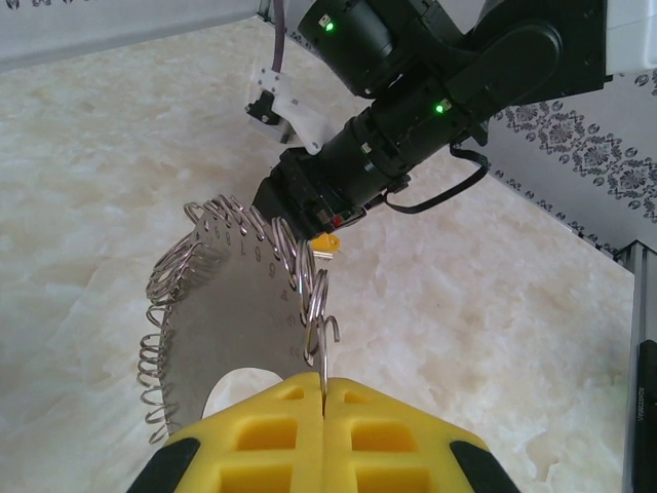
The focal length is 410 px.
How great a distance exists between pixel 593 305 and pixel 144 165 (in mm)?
535

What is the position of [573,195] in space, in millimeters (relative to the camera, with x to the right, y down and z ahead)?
(398, -86, 633)

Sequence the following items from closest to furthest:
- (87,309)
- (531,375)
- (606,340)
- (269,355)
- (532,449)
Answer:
(269,355) → (87,309) → (532,449) → (531,375) → (606,340)

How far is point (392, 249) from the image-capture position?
43.5 cm

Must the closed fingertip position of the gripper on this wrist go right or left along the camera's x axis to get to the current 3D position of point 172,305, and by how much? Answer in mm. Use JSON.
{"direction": "left", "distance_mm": 62}

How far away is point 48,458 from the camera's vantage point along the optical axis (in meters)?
0.234

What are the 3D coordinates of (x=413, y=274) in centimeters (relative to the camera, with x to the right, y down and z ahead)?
(9.5, 2.6, 42.1)

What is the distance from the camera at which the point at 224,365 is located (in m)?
0.143

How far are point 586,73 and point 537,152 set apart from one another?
47.4 centimetres

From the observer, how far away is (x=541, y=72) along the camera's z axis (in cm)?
20.7

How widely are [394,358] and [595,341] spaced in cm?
26.2

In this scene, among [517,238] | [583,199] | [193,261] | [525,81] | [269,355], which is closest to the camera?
[269,355]

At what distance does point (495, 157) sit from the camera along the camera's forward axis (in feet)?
2.204

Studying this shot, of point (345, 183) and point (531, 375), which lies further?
point (531, 375)

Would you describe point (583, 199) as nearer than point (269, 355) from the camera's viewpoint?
No

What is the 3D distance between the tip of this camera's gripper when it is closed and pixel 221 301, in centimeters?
6.0

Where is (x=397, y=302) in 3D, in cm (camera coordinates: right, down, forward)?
(7.4, 5.1, 39.1)

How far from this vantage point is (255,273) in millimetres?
122

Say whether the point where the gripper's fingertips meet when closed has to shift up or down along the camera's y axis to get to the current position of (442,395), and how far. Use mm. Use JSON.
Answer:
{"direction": "down", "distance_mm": 90}

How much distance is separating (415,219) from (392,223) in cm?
3.6

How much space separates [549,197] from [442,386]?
456mm

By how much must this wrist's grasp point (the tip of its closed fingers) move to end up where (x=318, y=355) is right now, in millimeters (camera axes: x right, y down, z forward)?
(-2, -9, 3)

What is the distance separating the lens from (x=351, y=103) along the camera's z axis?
0.600 meters

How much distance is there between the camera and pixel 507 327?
41.7 centimetres

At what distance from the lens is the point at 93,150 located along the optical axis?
0.387 metres

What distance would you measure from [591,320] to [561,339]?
0.068 m

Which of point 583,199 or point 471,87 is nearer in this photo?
point 471,87
